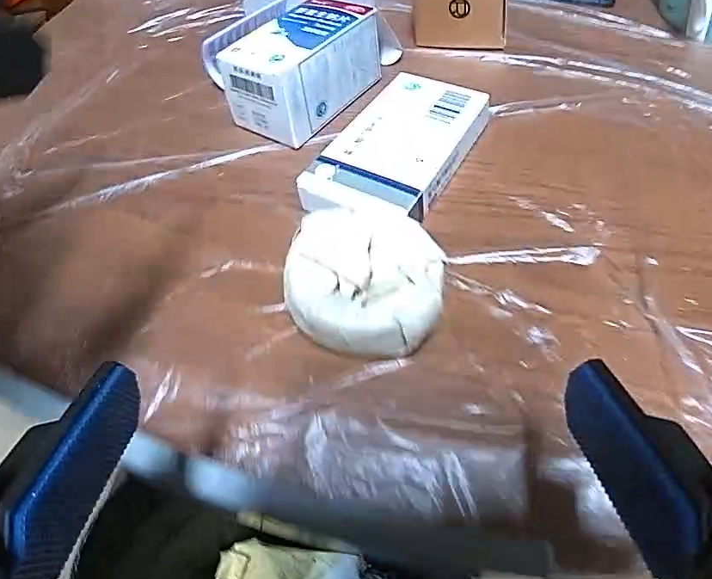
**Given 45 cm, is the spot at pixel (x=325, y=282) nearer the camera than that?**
yes

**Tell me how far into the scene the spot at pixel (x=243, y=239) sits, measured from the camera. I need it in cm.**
about 22.5 cm

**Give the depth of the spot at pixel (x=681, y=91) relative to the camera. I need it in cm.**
about 25.9 cm

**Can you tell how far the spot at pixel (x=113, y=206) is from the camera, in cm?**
about 24.8 cm

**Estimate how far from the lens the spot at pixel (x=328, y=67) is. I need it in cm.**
about 24.3 cm

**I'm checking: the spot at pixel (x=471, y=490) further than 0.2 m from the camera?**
no

